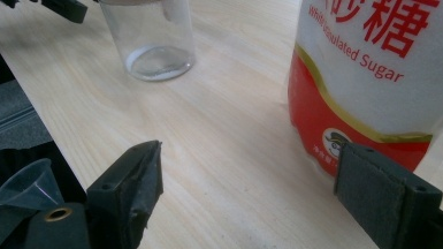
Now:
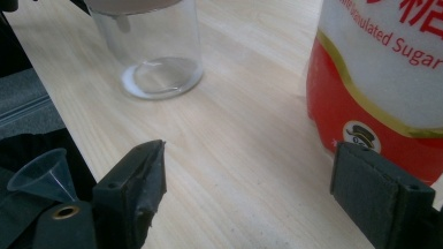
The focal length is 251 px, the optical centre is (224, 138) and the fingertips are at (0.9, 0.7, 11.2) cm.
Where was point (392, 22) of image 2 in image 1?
[358, 40]
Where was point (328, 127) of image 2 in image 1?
[309, 134]
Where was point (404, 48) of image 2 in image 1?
[369, 64]
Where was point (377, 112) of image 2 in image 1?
[351, 120]
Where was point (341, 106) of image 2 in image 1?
[319, 114]
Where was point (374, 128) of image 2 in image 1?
[349, 135]
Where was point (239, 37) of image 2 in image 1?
[224, 48]
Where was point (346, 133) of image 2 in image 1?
[326, 139]
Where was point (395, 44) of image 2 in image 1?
[362, 59]
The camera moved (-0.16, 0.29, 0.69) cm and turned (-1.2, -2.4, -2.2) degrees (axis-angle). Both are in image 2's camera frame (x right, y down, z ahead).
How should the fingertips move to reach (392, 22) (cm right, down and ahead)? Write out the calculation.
Same point in image 1: (358, 40)
Lens distortion: small
Corrected for the turn = (358, 40) rotated by (1.2, 2.4, 2.2) degrees = (377, 37)
Parallax in x = 377 - 392 = -15 px
Pixels from centre = 377 - 224 = 153 px
Depth = (focal length * move right - pixels from centre * move ahead) / parallax = (251 * (-0.16) - 153 * 0.69) / (-15) = (-40.16 - 105.57) / (-15) = -145.73 / (-15) = 9.7 cm
Right of the camera = (x - centre x) * depth / focal length = (392 - 224) * 9.7 / 251 = 6.5 cm
Down from the camera = (y - centre y) * depth / focal length = (22 - 138) * 9.7 / 251 = -4.5 cm
From the fingertips = (right, down, depth) - fingertips = (6.5, -4.5, 9.7) - (0.9, 0.7, 11.2) = (5.6, -5.2, -1.5) cm
Between the fingers? no
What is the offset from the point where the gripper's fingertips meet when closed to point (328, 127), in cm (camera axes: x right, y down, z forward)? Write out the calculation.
Same point in image 1: (309, 134)
Lens distortion: small
Corrected for the turn = (309, 134) rotated by (1.2, 2.4, 2.2) degrees = (321, 132)
Parallax in x = 321 - 328 = -7 px, too small to triangulate
Depth ≈ 15.5 cm
Right of the camera = (x - centre x) * depth / focal length = (328 - 224) * 15.5 / 251 = 6.4 cm
Down from the camera = (y - centre y) * depth / focal length = (127 - 138) * 15.5 / 251 = -0.7 cm
From the fingertips = (right, down, depth) - fingertips = (6.4, -0.7, 15.5) - (0.9, 0.7, 11.2) = (5.5, -1.4, 4.3) cm
Between the fingers? no
